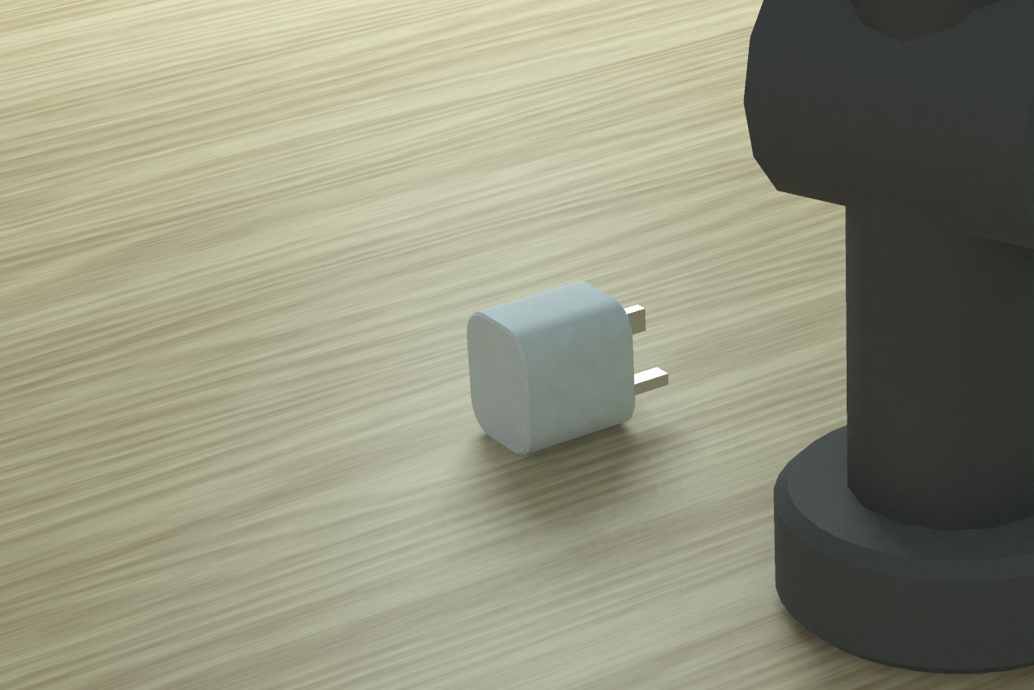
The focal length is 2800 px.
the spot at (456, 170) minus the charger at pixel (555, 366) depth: 9.9 inches
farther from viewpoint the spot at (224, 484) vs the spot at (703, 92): The spot at (703, 92)
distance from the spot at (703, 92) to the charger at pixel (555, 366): 13.7 inches
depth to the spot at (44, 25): 52.9 inches
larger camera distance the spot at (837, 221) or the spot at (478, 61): The spot at (478, 61)
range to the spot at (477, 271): 40.8 inches
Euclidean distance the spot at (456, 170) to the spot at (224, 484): 11.0 inches
